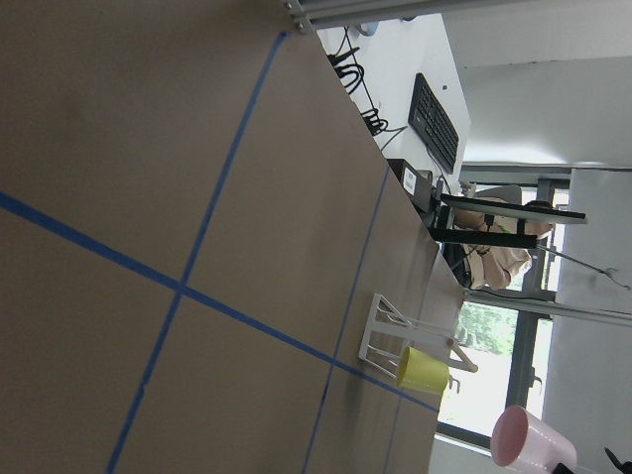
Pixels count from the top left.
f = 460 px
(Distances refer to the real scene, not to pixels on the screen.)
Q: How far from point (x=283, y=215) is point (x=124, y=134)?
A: Roughly 0.262m
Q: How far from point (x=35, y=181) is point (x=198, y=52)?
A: Roughly 0.216m
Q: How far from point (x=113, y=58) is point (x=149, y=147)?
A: Roughly 0.082m
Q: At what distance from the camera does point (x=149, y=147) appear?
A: Roughly 0.439m
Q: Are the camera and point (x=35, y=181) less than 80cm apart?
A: Yes
